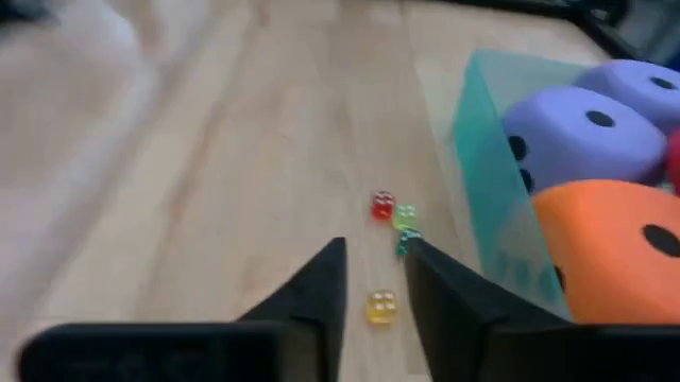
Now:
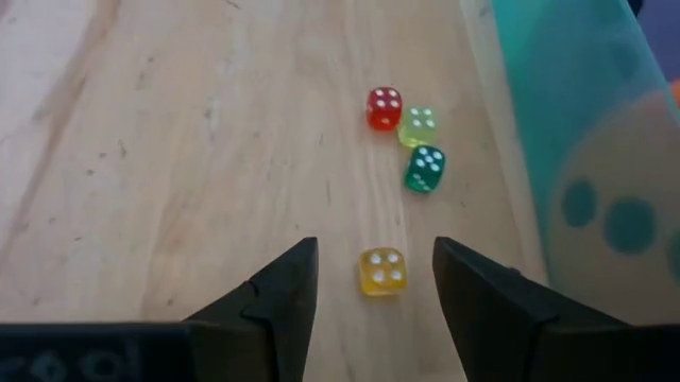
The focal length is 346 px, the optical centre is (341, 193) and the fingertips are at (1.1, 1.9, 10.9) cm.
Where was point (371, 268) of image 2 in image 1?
[374, 302]
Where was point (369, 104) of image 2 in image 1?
[372, 202]
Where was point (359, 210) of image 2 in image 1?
[366, 267]
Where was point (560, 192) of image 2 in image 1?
[493, 261]
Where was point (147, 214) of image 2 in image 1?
[235, 269]
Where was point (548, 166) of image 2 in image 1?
[489, 243]
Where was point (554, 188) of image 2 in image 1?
[490, 259]
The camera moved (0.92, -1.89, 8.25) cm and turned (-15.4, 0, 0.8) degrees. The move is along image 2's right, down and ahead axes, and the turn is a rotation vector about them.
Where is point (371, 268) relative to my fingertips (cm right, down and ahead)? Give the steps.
Same point in image 1: (374, 302)
Lens distortion: small
Without the rotation = (374, 302) rotated by (15.4, 0, -0.8) degrees = (373, 205)
Shift in y = 205 - 268 = -63 px
Pixels from centre = 205 - 193 = 12 px
Depth = (focal length × move down - pixels from centre × move ahead) / shift = (346 × (-1.89) - 12 × 8.25) / (-63) = (-653.94 - 99) / (-63) = -752.94 / (-63) = 12.0 cm
Right of the camera = (x - centre x) × depth / focal length = (371 - 341) × 12.0 / 346 = 1.0 cm
Down from the camera = (y - centre y) × depth / focal length = (268 - 193) × 12.0 / 346 = 2.6 cm
From the fingertips = (right, down, depth) - fingertips = (1.0, 2.6, 12.0) - (1.1, 1.9, 10.9) = (-0.1, 0.7, 1.1) cm
Between the fingers? maybe
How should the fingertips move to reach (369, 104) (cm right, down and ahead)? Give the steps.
Same point in image 1: (372, 202)
Lens distortion: small
Without the rotation = (372, 202) rotated by (15.4, 0, -0.8) degrees = (372, 107)
Shift in x = 372 - 369 = 3 px, too small to triangulate
Estimated depth ≈ 15.6 cm
Right of the camera = (x - centre x) × depth / focal length = (369 - 341) × 15.6 / 346 = 1.3 cm
Down from the camera = (y - centre y) × depth / focal length = (104 - 193) × 15.6 / 346 = -4.0 cm
From the fingertips = (right, down, depth) - fingertips = (1.3, -4.0, 15.6) - (1.1, 1.9, 10.9) = (0.2, -5.9, 4.7) cm
Between the fingers? no
